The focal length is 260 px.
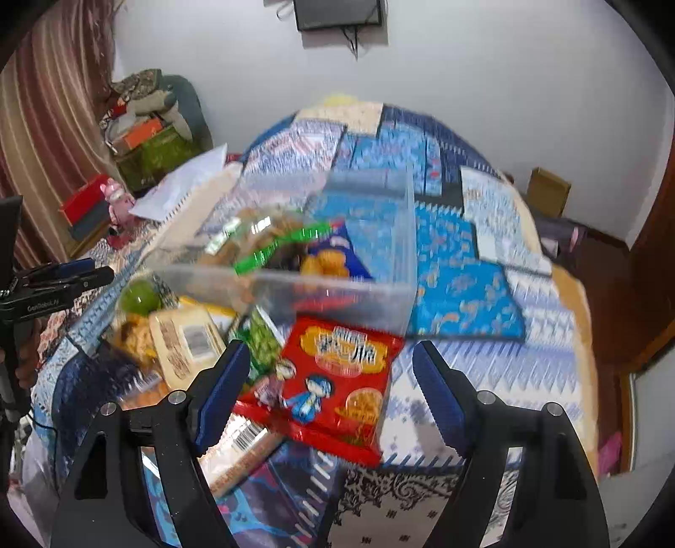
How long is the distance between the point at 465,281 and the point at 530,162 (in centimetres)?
132.9

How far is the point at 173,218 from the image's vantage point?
408 millimetres

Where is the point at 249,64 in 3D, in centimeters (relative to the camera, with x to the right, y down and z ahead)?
(-43.9, -117.1, 100.6)

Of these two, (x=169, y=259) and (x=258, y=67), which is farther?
(x=258, y=67)

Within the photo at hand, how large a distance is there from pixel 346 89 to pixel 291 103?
310 mm

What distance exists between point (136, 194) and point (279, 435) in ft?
6.04

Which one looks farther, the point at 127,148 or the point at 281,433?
the point at 127,148

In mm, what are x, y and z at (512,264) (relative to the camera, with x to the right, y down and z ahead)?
(222, -19, 262)

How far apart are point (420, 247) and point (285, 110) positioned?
132.7 centimetres

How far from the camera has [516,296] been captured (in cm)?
22.6

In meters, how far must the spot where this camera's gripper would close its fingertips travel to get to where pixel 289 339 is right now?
0.06

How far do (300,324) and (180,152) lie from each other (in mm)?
1620

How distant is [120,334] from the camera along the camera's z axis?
0.682ft

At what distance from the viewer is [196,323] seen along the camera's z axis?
0.608ft

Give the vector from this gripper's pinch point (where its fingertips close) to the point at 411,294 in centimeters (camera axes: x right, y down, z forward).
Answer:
(5.1, -2.7, 3.1)

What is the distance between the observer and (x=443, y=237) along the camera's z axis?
0.29 metres

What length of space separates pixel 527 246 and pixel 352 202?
0.29 meters

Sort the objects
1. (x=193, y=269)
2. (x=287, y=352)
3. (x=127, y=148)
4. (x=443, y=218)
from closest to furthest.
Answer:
(x=287, y=352) < (x=193, y=269) < (x=443, y=218) < (x=127, y=148)

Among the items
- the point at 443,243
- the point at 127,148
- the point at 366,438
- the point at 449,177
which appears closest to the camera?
the point at 366,438

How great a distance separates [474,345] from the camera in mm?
193

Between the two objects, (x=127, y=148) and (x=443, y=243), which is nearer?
(x=443, y=243)

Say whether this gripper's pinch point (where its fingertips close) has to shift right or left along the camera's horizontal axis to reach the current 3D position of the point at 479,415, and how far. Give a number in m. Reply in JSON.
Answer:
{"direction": "right", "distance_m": 0.044}

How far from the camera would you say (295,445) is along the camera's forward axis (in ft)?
0.52

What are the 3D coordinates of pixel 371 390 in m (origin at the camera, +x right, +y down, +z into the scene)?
(0.026, 0.070, 0.154)

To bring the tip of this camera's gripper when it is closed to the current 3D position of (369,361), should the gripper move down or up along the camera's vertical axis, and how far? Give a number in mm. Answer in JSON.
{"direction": "down", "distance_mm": 20}

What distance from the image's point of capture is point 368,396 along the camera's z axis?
0.15 m

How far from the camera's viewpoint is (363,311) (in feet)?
0.63
